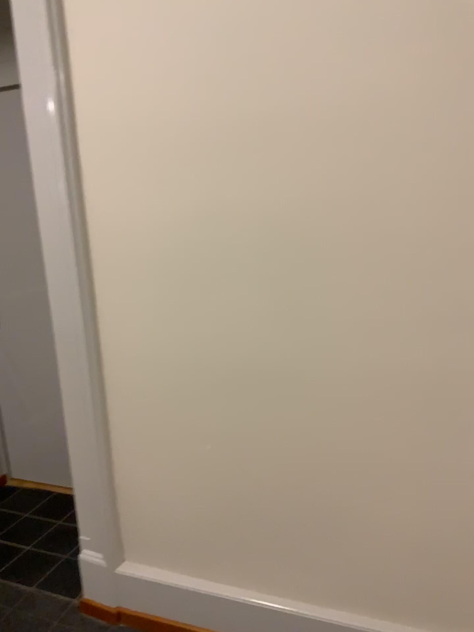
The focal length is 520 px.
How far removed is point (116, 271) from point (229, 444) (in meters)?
0.63

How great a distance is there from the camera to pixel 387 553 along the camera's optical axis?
4.80ft

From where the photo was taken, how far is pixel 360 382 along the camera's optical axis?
139cm

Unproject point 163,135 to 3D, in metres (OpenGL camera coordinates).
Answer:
(-0.20, 0.48, -1.45)

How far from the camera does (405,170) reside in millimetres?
1245

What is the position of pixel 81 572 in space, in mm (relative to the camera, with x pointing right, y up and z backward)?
(-555, -947, -1880)

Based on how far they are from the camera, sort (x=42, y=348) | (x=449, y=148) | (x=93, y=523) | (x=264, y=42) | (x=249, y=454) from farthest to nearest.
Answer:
(x=42, y=348)
(x=93, y=523)
(x=249, y=454)
(x=264, y=42)
(x=449, y=148)

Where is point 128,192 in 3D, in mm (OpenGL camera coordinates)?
(-315, 341, -1532)

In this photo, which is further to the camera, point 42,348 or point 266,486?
point 42,348

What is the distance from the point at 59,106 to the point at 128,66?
0.77 feet

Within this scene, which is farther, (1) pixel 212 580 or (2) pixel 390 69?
(1) pixel 212 580

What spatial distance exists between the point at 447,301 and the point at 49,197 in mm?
1151

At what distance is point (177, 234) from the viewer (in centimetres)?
150

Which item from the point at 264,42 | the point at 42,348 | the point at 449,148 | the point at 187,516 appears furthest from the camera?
the point at 42,348

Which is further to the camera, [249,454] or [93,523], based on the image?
[93,523]

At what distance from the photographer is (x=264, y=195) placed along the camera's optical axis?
4.54 feet

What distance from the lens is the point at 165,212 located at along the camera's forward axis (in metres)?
1.50

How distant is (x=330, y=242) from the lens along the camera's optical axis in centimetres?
135

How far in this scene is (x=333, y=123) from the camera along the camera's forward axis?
1284 millimetres

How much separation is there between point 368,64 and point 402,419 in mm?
885

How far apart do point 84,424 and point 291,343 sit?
0.75 metres

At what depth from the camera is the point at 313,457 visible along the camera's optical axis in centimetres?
148

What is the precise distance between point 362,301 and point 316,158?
0.38m
